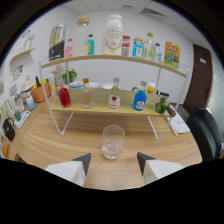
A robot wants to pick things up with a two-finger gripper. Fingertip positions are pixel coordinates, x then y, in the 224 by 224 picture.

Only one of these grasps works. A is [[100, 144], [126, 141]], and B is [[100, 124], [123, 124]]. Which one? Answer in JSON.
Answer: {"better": "A", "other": "misses"}

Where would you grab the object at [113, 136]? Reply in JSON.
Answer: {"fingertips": [[99, 136], [126, 139]]}

